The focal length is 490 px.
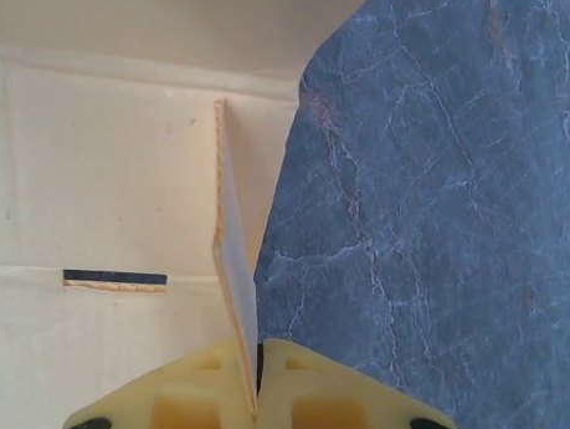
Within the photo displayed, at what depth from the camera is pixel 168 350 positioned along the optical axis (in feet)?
0.60

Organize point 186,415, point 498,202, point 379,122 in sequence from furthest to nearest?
1. point 498,202
2. point 379,122
3. point 186,415

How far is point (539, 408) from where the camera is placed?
27.1cm

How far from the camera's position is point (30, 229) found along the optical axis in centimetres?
15.9

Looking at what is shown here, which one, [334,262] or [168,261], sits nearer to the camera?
[168,261]

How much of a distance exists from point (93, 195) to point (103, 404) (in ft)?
0.37

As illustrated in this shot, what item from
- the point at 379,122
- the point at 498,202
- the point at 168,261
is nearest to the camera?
the point at 168,261

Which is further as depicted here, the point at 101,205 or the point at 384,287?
the point at 384,287

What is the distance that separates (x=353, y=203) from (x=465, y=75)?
81 millimetres

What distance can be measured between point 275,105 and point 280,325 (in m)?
0.09

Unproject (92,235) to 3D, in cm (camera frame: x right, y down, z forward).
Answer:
(-6.8, 0.7, 16.8)

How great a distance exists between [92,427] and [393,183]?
0.17 metres

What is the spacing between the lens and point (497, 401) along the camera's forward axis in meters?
0.26

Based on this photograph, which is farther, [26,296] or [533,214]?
[533,214]

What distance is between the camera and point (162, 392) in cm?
7.2

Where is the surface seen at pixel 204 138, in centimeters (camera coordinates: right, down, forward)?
(-3.0, -2.8, 17.8)

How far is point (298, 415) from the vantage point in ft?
0.23

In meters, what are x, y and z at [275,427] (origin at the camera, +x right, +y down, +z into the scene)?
(-0.001, 0.028, 0.066)

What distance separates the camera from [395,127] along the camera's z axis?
21.3cm

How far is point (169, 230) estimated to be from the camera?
7.02 inches

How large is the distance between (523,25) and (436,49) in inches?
2.08

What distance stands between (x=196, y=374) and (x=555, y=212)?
0.779 feet

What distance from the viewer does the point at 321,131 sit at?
0.20 m
